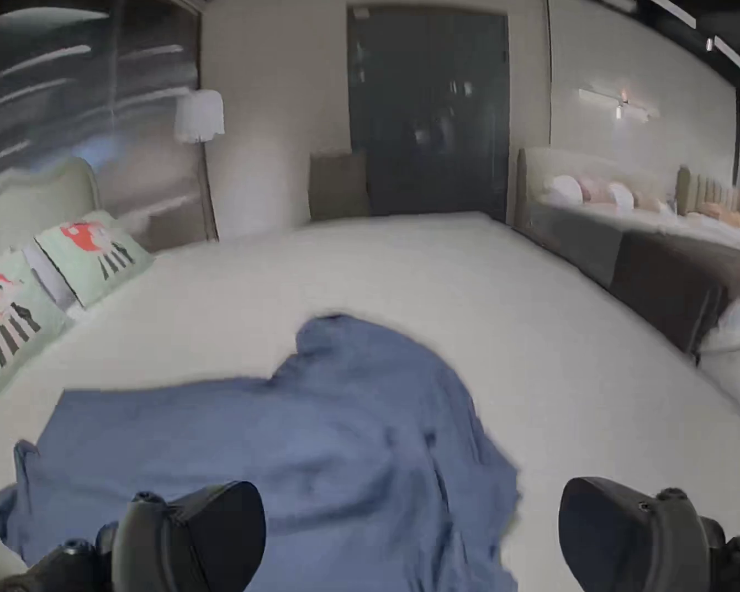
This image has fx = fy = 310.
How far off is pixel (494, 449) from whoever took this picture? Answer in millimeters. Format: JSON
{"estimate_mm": 239}
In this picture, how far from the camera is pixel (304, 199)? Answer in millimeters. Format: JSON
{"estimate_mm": 2749}
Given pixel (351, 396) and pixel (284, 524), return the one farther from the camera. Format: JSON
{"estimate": "pixel (351, 396)"}
